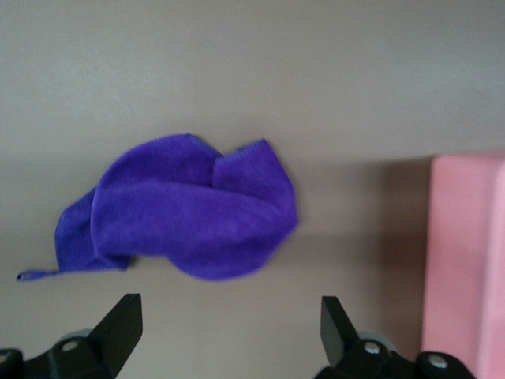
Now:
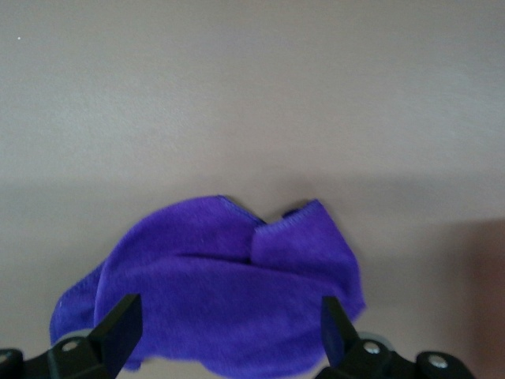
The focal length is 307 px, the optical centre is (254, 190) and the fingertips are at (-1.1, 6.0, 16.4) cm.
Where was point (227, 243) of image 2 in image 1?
[194, 171]
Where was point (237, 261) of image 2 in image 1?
[201, 184]
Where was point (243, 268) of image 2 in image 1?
[205, 190]
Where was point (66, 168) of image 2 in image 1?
[64, 109]
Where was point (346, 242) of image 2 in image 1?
[285, 172]
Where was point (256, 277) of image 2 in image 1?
[215, 196]
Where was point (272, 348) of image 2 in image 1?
[227, 250]
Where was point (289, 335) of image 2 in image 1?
[238, 239]
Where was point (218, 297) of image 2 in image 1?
[185, 210]
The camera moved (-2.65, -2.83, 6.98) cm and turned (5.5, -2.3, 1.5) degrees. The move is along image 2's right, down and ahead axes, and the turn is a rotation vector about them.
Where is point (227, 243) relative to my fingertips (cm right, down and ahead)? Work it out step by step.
In image 1: (194, 171)
Lens distortion: small
Without the rotation = (194, 171) rotated by (-5.5, 2.3, -1.5) degrees = (207, 202)
Disparity in y = 202 - 243 = -41 px
Pixels from centre = 202 - 190 = 12 px
Depth = (focal length * move down - pixels from centre * move ahead) / disparity = (307 * (-2.83) - 12 * 6.98) / (-41) = (-868.81 - 83.76) / (-41) = -952.57 / (-41) = 23.2 cm
Right of the camera = (x - centre x) * depth / focal length = (227 - 254) * 23.2 / 307 = -2.0 cm
Down from the camera = (y - centre y) * depth / focal length = (243 - 190) * 23.2 / 307 = 4.0 cm
From the fingertips = (right, down, depth) - fingertips = (-2.0, 4.0, 23.2) - (-1.1, 6.0, 16.4) = (-0.9, -2.0, 6.8) cm
Between the fingers? no
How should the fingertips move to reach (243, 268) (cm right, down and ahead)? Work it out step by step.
In image 1: (205, 190)
Lens distortion: small
Without the rotation = (205, 190) rotated by (-5.5, 2.3, -1.5) degrees = (218, 221)
Disparity in y = 221 - 268 = -47 px
Pixels from centre = 221 - 190 = 31 px
Depth = (focal length * move down - pixels from centre * move ahead) / disparity = (307 * (-2.83) - 31 * 6.98) / (-47) = (-868.81 - 216.38) / (-47) = -1085.19 / (-47) = 23.1 cm
Right of the camera = (x - centre x) * depth / focal length = (243 - 254) * 23.1 / 307 = -0.8 cm
Down from the camera = (y - centre y) * depth / focal length = (268 - 190) * 23.1 / 307 = 5.9 cm
From the fingertips = (right, down, depth) - fingertips = (-0.8, 5.9, 23.1) - (-1.1, 6.0, 16.4) = (0.3, -0.1, 6.7) cm
Between the fingers? no
